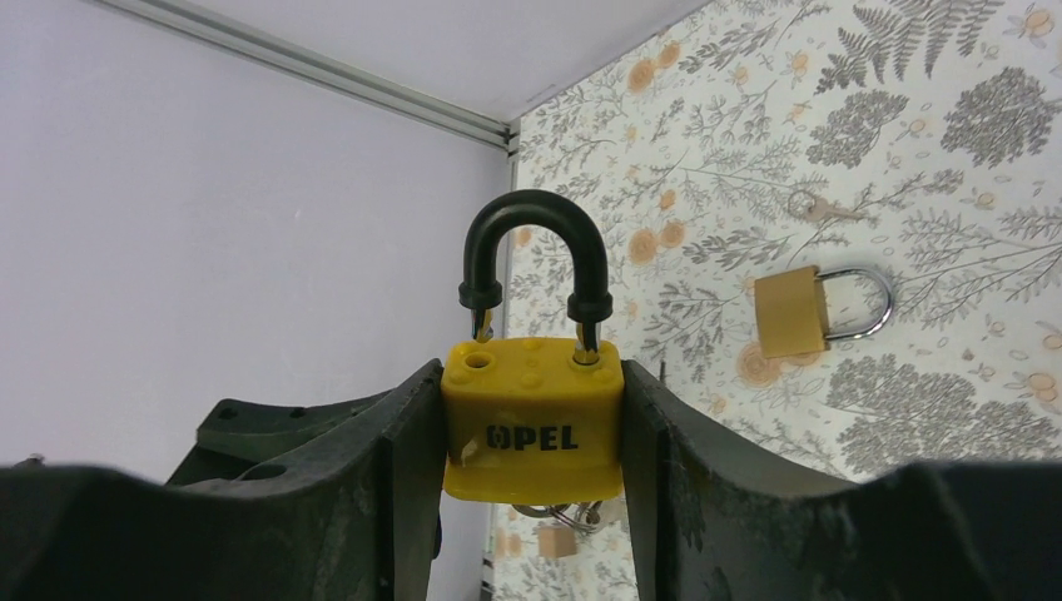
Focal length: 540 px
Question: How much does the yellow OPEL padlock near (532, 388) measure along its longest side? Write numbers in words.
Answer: eight centimetres

